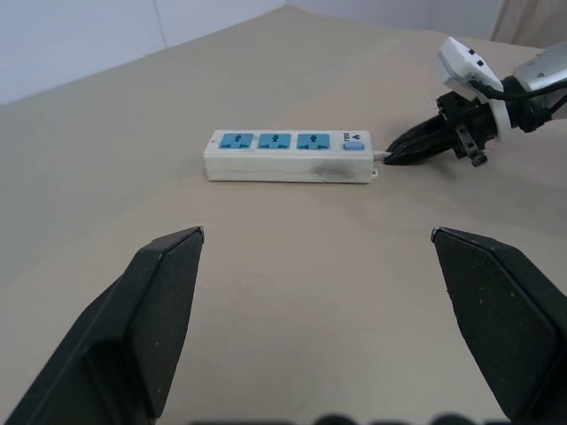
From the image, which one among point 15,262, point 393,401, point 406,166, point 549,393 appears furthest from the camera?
point 406,166

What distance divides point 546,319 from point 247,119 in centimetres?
44.5

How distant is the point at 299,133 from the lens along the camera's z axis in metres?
0.372

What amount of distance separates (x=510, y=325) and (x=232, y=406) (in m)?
0.182

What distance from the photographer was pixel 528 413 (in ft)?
0.214

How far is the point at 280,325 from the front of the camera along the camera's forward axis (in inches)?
9.59

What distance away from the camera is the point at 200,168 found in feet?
1.289

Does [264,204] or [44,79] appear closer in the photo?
[264,204]

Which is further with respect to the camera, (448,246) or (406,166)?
(406,166)

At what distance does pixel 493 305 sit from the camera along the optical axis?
0.074 metres

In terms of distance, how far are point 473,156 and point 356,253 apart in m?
0.154

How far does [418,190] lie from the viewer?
347 millimetres

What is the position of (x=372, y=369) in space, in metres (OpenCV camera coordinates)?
(0.056, 0.100, 0.220)

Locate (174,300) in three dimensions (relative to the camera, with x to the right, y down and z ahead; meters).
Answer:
(-0.024, 0.020, 0.077)

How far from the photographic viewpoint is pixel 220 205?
13.58 inches

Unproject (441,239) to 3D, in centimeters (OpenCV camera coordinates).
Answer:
(4.4, 0.8, 9.8)

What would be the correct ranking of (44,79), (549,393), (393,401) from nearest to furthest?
1. (549,393)
2. (393,401)
3. (44,79)

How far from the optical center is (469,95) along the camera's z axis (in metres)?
0.312

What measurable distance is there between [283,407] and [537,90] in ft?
1.046

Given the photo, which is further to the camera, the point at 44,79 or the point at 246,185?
the point at 44,79

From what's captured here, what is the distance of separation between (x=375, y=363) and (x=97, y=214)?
0.285 meters

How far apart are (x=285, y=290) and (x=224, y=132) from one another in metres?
0.199

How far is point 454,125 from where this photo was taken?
0.335 m
